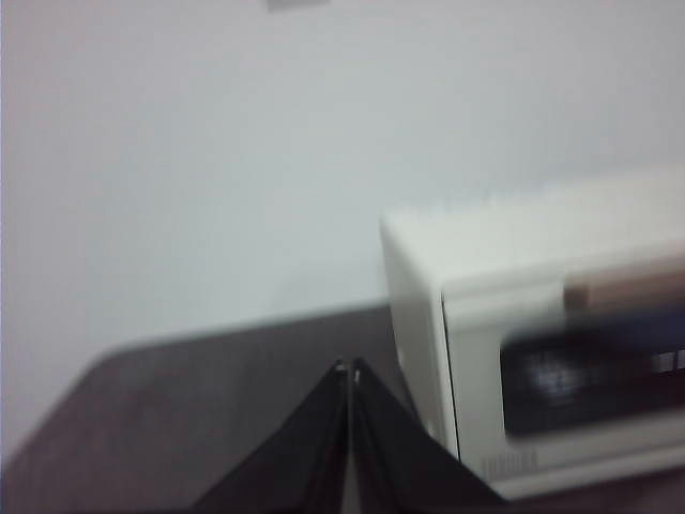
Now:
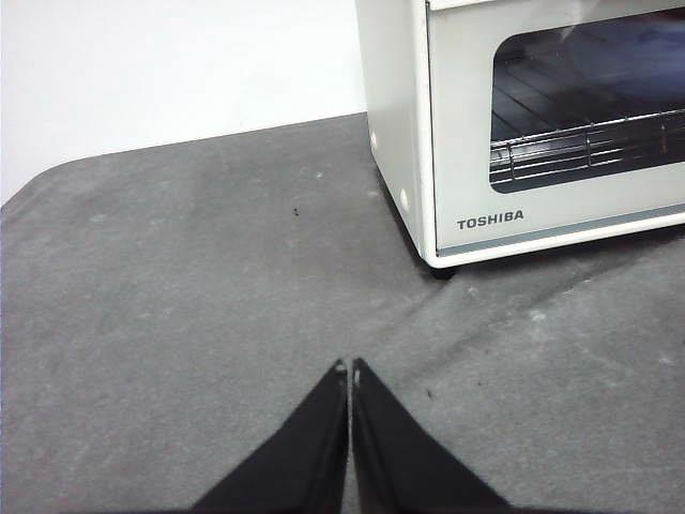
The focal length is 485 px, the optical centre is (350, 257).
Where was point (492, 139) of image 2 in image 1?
[503, 398]
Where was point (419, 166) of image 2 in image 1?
[443, 417]
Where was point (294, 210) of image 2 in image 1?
hidden
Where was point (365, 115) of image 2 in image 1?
[387, 303]
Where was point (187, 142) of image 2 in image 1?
[229, 328]
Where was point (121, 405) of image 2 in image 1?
out of view
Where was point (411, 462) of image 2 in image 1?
on the gripper
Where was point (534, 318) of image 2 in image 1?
out of view
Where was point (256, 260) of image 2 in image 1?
hidden
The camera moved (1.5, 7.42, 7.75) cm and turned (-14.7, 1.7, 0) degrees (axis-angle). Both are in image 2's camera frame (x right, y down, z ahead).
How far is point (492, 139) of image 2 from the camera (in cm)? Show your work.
In image 1: (503, 398)
Lens distortion: small
Corrected for the turn = (503, 398) rotated by (14.7, -1.7, 0) degrees = (482, 269)
Disparity in y = 269 − 139 = 130 px
Pixels from centre = 269 − 257 = 12 px
Depth = (focal length × move down − pixels from centre × move ahead) / disparity = (485 × 7.42 − 12 × 7.75) / 130 = (3598.7 − 93) / 130 = 3505.7 / 130 = 27.0 cm
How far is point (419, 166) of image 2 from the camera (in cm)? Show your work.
In image 1: (443, 417)
Lens distortion: small
Corrected for the turn = (443, 417) rotated by (14.7, -1.7, 0) degrees = (424, 287)
Disparity in y = 287 − 166 = 121 px
Pixels from centre = 287 − 257 = 30 px
Depth = (focal length × move down − pixels from centre × move ahead) / disparity = (485 × 7.42 − 30 × 7.75) / 121 = (3598.7 − 232.5) / 121 = 3366.2 / 121 = 27.8 cm
